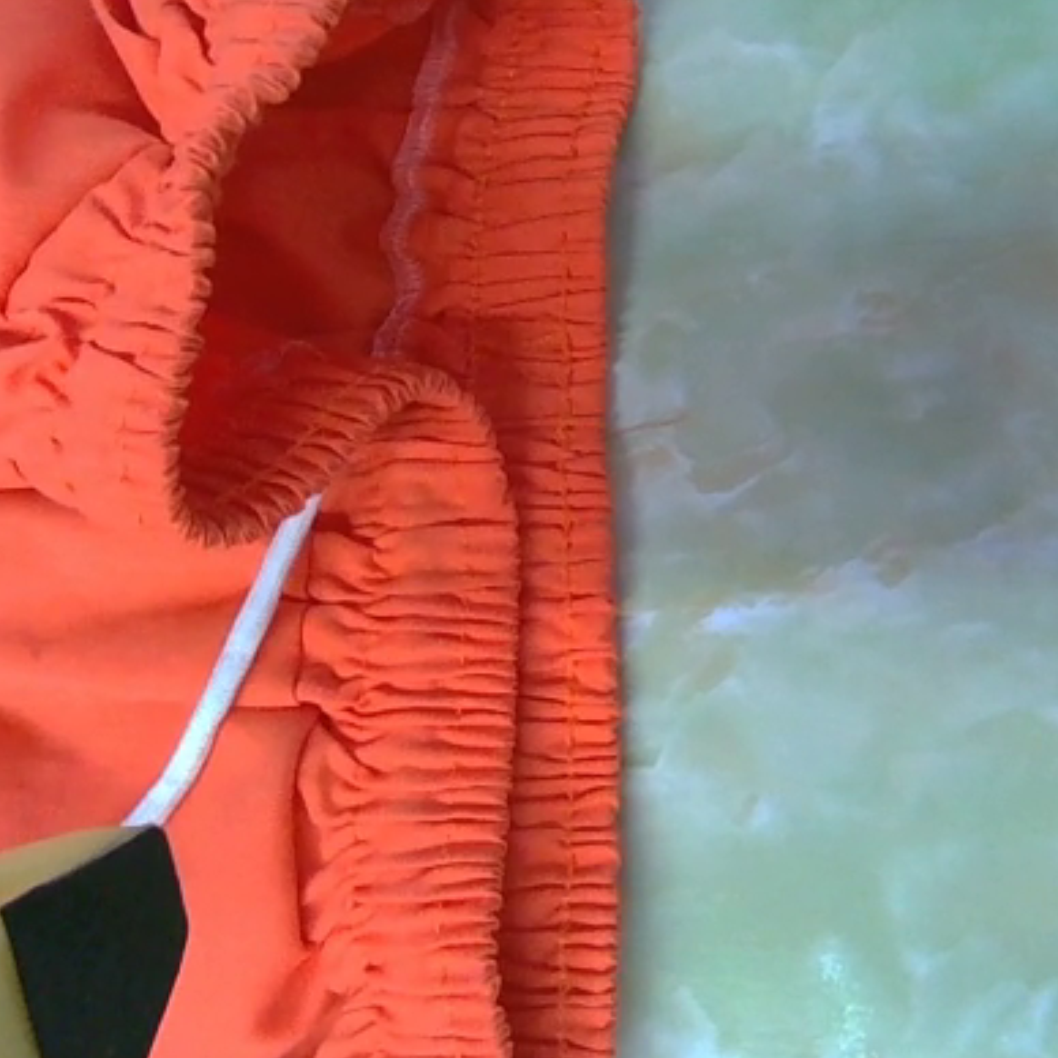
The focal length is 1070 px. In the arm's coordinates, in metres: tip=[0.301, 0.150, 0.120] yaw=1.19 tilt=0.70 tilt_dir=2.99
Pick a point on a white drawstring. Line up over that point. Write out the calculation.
White drawstring: pixel (263, 601)
Where the gripper would land: (811, 783)
Offset right in the picture ≈ -0.094 m
Offset up in the picture ≈ 0.035 m
Picture right, in the arm's axes = (cos(yaw), sin(yaw)) = (cos(1.19), sin(1.19)) = (0.372, 0.928)
Picture up, in the arm's axes = (-sin(yaw), cos(yaw)) = (-0.928, 0.372)
Move = offset right * picture right + offset up * picture up = -0.094 * (0.372, 0.928) + 0.035 * (-0.928, 0.372) = (-0.067, -0.074) m
Target = tip + move = (0.301, 0.150) + (-0.067, -0.074) = (0.234, 0.076) m
Distance to move = sqrt((-0.067)^2 + (-0.074)^2) = 0.100 m
Lined up already (within 0.02 m)? 0.100 >= 0.02, so no
